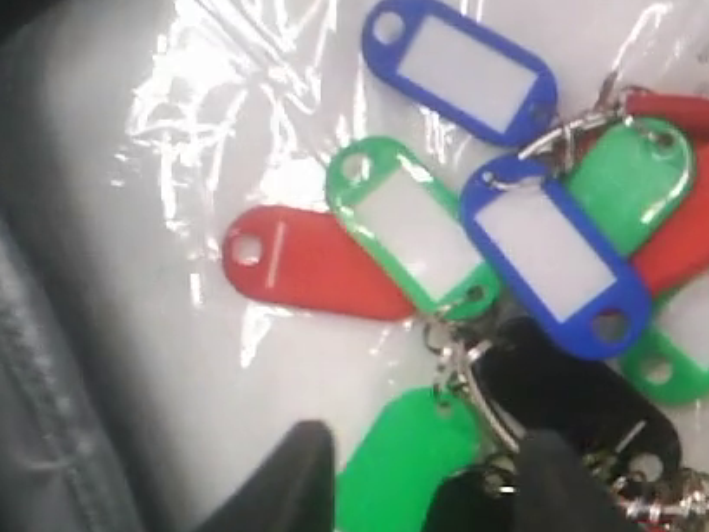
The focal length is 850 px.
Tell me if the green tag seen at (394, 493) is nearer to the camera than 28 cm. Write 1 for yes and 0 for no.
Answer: 1
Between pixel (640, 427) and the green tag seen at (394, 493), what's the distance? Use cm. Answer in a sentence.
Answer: It's about 5 cm.
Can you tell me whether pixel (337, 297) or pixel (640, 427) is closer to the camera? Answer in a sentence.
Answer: Pixel (640, 427) is nearer.
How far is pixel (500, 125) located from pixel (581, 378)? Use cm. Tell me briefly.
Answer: About 6 cm.
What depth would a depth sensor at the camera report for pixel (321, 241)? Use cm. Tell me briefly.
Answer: Roughly 19 cm from the viewpoint.
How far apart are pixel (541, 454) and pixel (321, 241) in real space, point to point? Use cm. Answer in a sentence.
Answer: I'd say 9 cm.
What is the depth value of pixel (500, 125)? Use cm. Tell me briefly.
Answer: Depth: 18 cm.
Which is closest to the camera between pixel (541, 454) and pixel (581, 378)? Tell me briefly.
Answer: Looks like pixel (541, 454).
